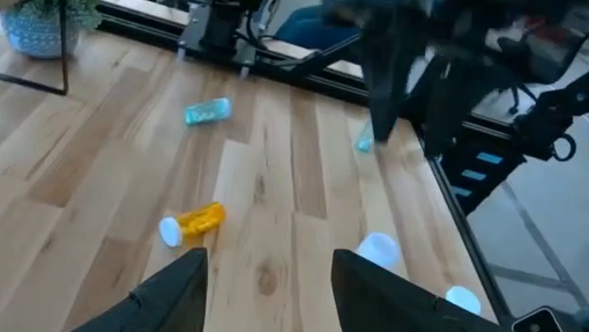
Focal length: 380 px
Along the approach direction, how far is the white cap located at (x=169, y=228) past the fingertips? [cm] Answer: Around 21.5 centimetres
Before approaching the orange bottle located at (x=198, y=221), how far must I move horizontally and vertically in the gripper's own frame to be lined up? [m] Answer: 0.054 metres to the left / 0.084 metres down
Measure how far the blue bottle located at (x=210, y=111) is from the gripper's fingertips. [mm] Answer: Around 416 millimetres
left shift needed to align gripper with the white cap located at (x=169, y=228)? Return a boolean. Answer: True
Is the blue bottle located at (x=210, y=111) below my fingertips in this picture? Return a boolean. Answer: False
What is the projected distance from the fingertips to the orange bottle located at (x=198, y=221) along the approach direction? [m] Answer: Around 0.232 metres
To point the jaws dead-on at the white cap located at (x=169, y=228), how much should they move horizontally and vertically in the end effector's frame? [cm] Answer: 7.8 centimetres to the left / 8.3 centimetres down
